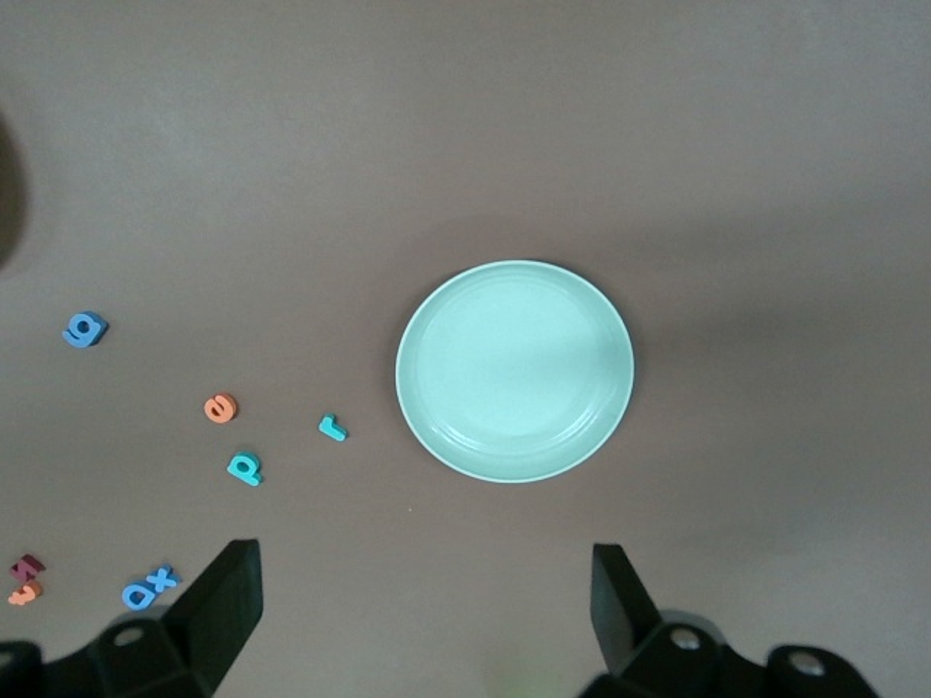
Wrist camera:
What's the minimum gripper opening that fits around the round pale mint-green plate (centimetres)? Digits only.
19.7

The round pale mint-green plate is how far from the camera (centimetres)? Digits only.
49.1

